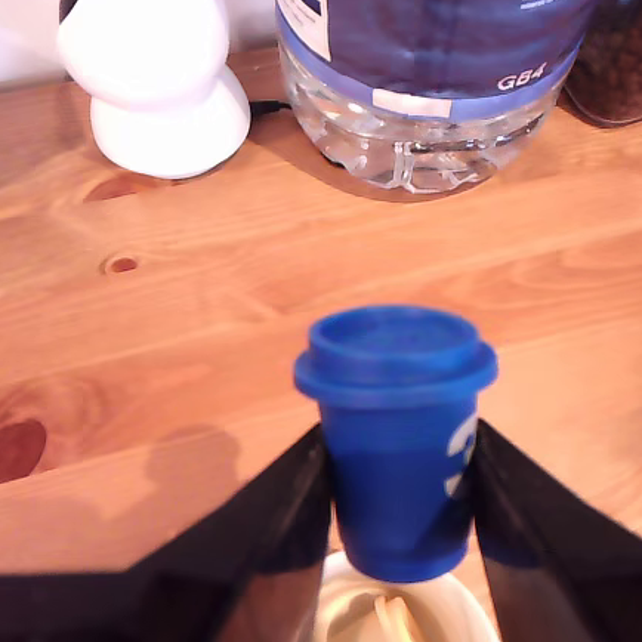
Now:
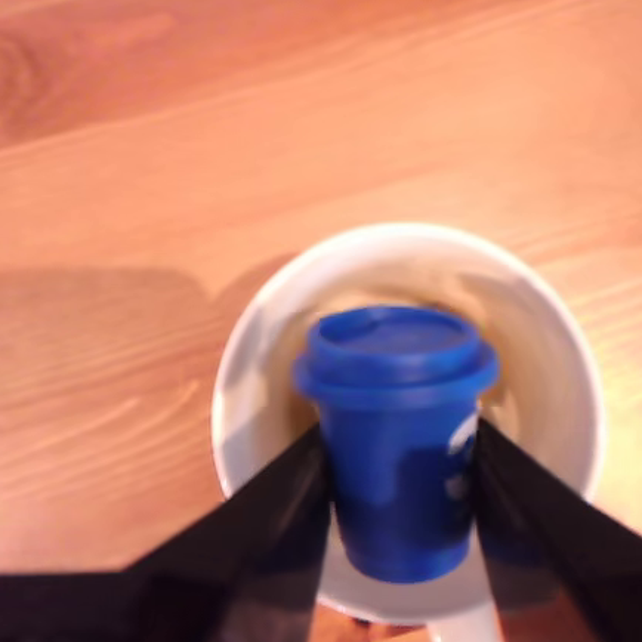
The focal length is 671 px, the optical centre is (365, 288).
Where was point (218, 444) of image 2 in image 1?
out of view
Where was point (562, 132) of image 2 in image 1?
hidden
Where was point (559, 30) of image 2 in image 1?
hidden
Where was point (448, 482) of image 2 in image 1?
moved
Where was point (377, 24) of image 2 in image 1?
hidden
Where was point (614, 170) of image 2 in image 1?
hidden
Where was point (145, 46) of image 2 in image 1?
[186, 386]
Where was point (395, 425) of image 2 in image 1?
moved
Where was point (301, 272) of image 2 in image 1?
hidden
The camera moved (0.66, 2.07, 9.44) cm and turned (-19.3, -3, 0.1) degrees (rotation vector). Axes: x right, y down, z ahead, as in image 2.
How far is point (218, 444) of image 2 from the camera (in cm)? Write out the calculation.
Same point in image 1: out of view, so can't triangulate
Depth ≈ 13.7 cm
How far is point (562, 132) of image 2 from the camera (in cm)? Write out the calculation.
Same point in image 1: hidden, so can't triangulate
Depth ≈ 22.8 cm
